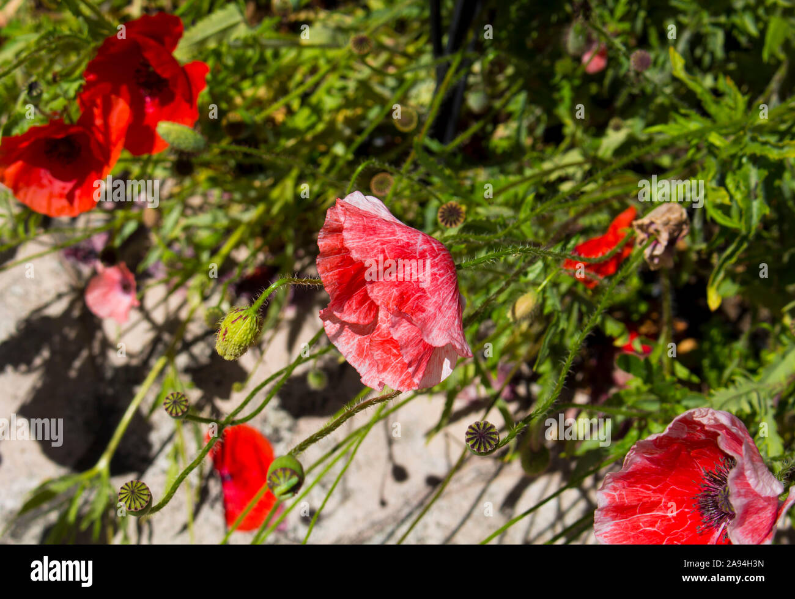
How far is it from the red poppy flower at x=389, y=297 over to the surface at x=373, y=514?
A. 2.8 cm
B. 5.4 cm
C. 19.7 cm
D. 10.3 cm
C.
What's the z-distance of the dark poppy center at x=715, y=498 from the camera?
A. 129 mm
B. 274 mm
B.
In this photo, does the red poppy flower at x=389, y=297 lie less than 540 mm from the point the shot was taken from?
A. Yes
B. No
A.
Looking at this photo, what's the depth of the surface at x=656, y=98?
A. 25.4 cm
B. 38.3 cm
B.
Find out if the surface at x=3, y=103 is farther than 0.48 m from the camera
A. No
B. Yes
A.
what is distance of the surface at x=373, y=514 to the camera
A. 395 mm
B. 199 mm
A.
